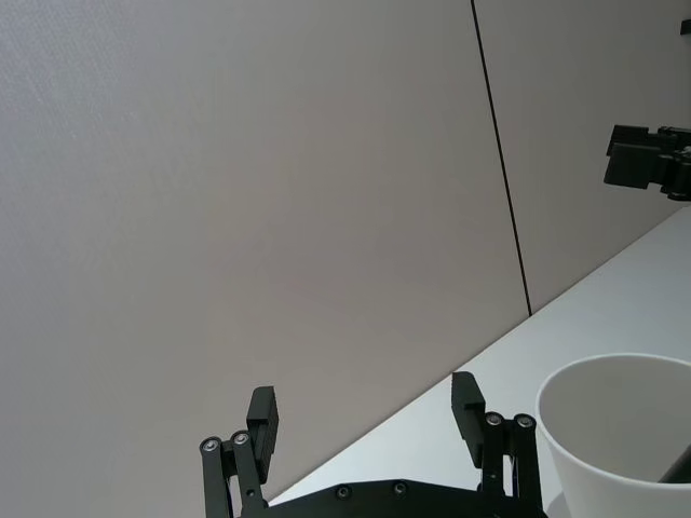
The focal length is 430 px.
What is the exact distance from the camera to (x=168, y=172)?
29.2cm

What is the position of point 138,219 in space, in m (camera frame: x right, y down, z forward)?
(-0.140, -0.022, 0.285)

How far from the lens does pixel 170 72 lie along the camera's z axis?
28.6 centimetres

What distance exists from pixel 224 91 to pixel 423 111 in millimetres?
184

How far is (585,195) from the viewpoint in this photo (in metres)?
0.538

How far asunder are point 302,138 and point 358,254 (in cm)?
10.9

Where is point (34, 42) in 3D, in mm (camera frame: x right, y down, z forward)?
(-184, -124, 248)

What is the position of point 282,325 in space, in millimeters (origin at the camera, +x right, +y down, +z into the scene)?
(-53, 59, 347)

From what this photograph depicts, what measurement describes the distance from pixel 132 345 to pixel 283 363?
11.6cm

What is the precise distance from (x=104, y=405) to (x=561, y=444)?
0.286m

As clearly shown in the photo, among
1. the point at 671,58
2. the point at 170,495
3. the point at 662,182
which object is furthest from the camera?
the point at 671,58

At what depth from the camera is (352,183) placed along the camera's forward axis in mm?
365

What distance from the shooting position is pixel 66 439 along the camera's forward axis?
276 millimetres

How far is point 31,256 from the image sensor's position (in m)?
0.257

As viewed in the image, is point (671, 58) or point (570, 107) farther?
point (671, 58)

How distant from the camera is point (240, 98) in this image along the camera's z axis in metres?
0.311

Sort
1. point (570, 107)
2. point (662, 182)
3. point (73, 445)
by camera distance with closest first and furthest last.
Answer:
point (662, 182) → point (73, 445) → point (570, 107)

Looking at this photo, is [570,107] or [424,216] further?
[570,107]

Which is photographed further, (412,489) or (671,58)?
(671,58)

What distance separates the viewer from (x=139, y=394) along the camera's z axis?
29.6 centimetres

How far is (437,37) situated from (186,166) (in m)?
0.260

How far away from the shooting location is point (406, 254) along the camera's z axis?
0.403 meters

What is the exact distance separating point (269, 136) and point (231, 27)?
3.13 inches
